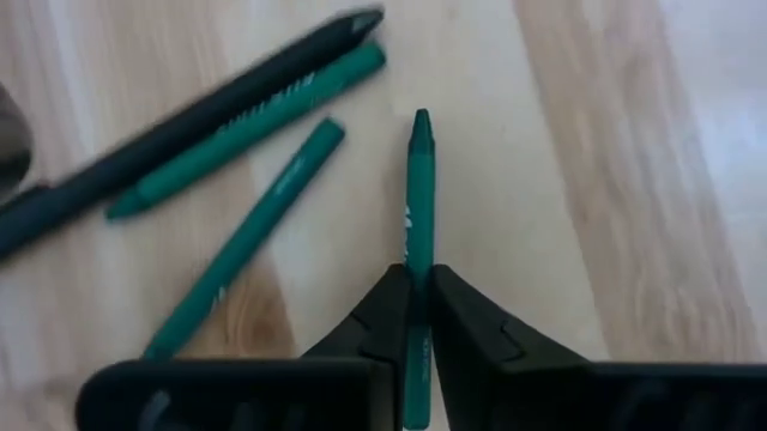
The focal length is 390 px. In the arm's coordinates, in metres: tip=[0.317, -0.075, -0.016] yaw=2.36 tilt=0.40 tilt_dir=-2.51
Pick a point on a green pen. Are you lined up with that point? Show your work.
Green pen: pixel (418, 192)
Where the gripper would land: (422, 286)
Gap right in the image ≈ -0.003 m
Gap up in the image ≈ 0.025 m
Image right, in the arm's axes = (cos(yaw), sin(yaw)) = (cos(2.36), sin(2.36)) = (-0.710, 0.704)
Image up, in the arm's axes = (-sin(yaw), cos(yaw)) = (-0.704, -0.710)
Move = gap right * image right + gap up * image up = -0.003 * (-0.710, 0.704) + 0.025 * (-0.704, -0.710) = (-0.015, -0.020) m
Goal = tip + move = (0.317, -0.075) + (-0.015, -0.020) = (0.302, -0.095) m
Length of the move = sqrt((-0.015)^2 + (-0.020)^2) = 0.025 m
Lined up (within 0.02 m)? 0.025 >= 0.02, so no
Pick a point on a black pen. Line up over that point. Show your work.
Black pen: pixel (180, 132)
Where the gripper would land: (422, 286)
Gap right in the image ≈ -0.062 m
Gap up in the image ≈ 0.040 m
Image right, in the arm's axes = (cos(yaw), sin(yaw)) = (cos(2.36), sin(2.36)) = (-0.710, 0.704)
Image up, in the arm's axes = (-sin(yaw), cos(yaw)) = (-0.704, -0.710)
Move = gap right * image right + gap up * image up = -0.062 * (-0.710, 0.704) + 0.040 * (-0.704, -0.710) = (0.016, -0.072) m
Goal = tip + move = (0.317, -0.075) + (0.016, -0.072) = (0.333, -0.147) m
Length of the move = sqrt(0.016^2 + (-0.072)^2) = 0.074 m
Lined up to begin with (within 0.02 m)? 0.074 >= 0.02, so no
